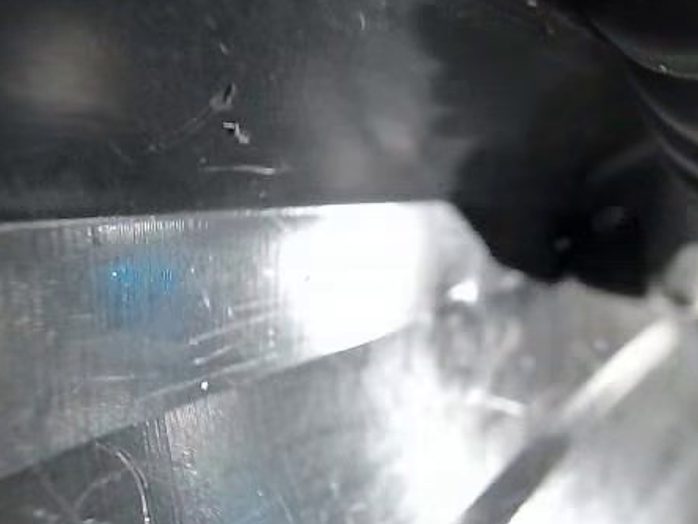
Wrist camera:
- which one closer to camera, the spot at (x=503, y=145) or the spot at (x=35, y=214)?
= spot at (x=35, y=214)
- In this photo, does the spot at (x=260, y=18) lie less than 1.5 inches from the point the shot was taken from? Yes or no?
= No.
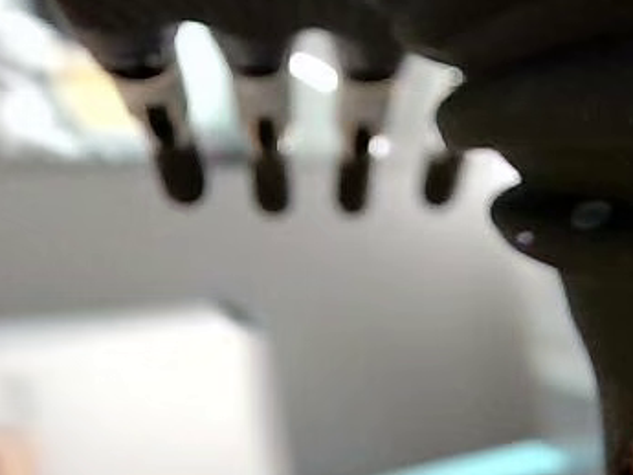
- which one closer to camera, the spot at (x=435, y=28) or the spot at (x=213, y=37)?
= spot at (x=435, y=28)
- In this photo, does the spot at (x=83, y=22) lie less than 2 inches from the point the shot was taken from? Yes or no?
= No.
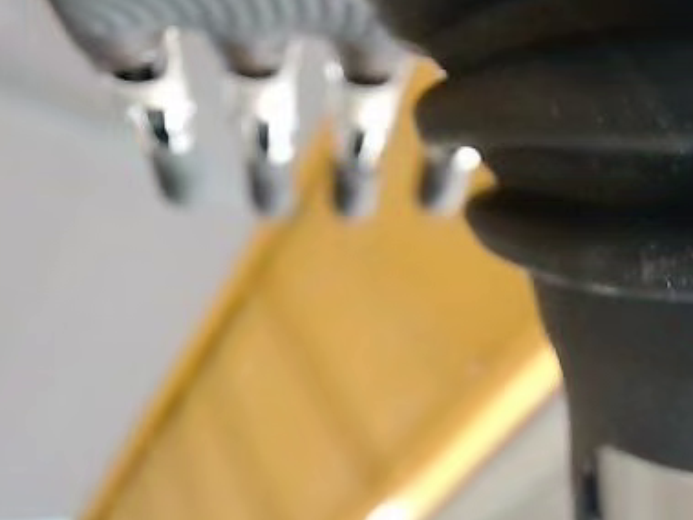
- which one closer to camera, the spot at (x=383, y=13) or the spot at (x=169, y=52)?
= spot at (x=383, y=13)
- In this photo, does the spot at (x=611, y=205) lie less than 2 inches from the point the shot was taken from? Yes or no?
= No.
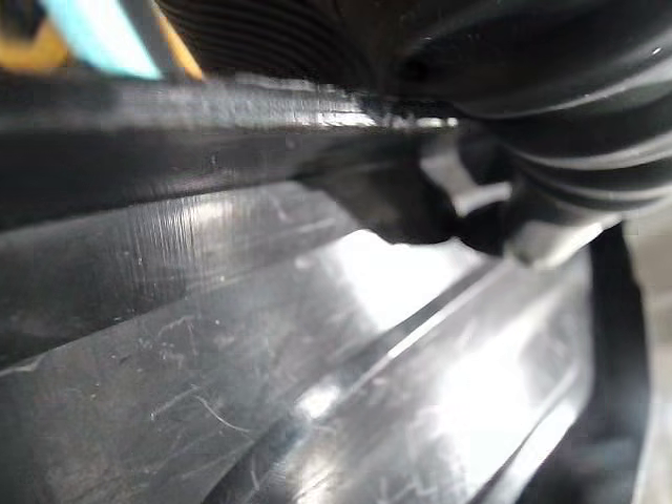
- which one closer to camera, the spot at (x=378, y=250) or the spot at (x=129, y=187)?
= spot at (x=129, y=187)
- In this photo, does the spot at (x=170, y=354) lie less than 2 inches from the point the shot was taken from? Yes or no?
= No.
